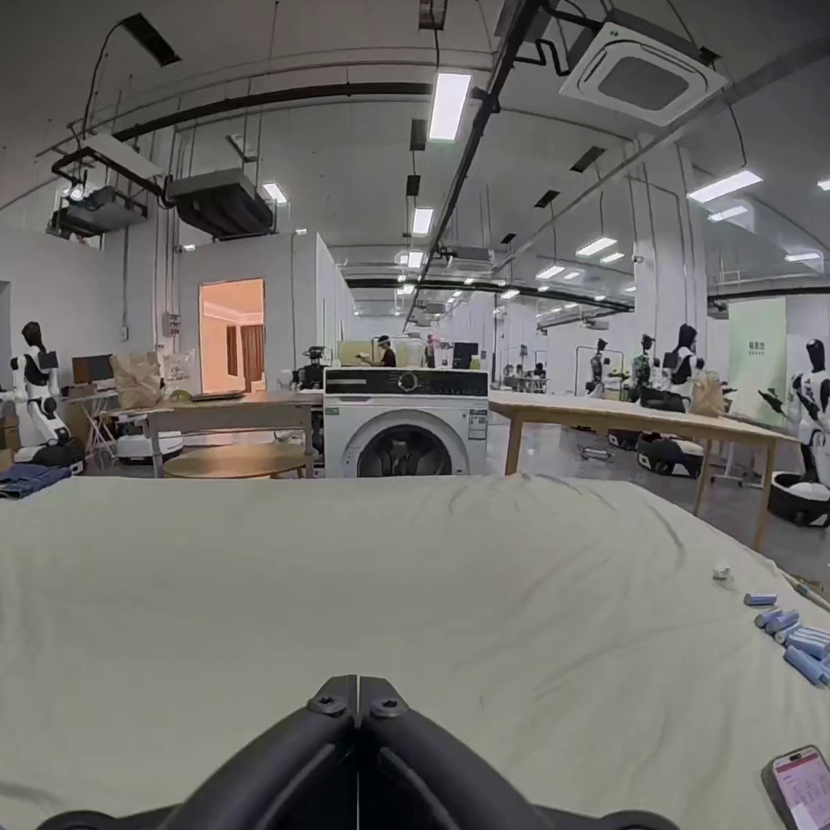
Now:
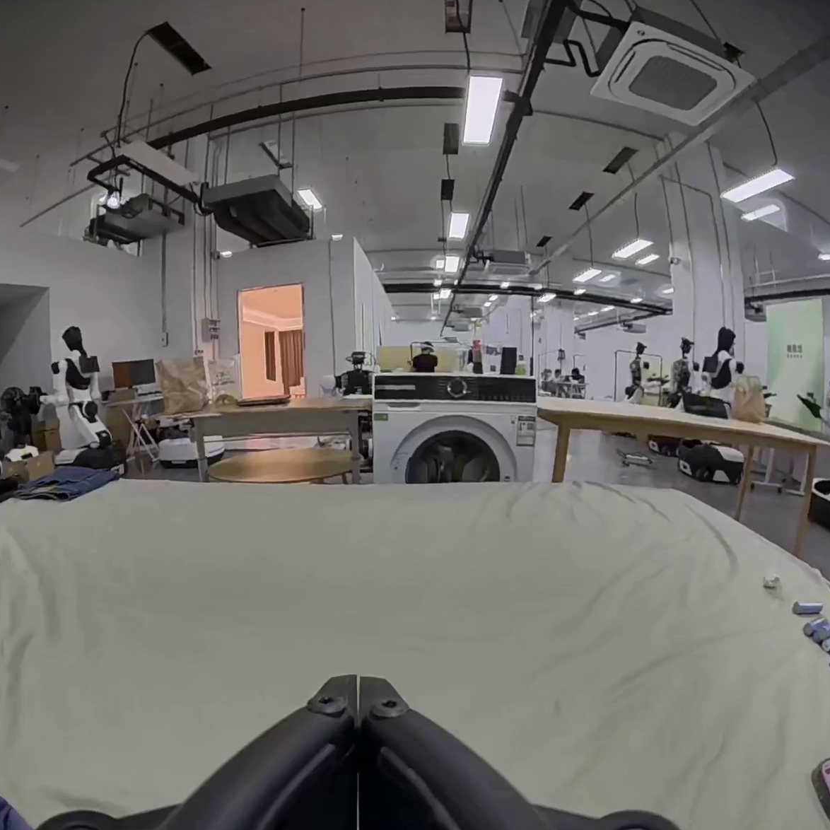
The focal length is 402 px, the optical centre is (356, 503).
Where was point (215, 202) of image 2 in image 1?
[178, 195]
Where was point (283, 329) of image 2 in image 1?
[245, 324]
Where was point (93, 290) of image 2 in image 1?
[54, 285]
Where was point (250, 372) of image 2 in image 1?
[210, 367]
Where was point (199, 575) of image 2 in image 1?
[138, 570]
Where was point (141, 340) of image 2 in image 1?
[100, 335]
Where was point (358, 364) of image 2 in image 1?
[315, 359]
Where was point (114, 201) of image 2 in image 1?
[77, 193]
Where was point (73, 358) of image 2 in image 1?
[32, 353]
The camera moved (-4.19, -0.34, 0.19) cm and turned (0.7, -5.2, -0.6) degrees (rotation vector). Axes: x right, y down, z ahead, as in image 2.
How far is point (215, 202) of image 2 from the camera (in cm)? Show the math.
Match in image 1: (178, 195)
Lens distortion: too large to triangulate
Estimated depth ≈ 411.8 cm
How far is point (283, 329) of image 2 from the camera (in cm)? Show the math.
Match in image 1: (245, 324)
Lens distortion: too large to triangulate
Estimated depth ≈ 689.9 cm
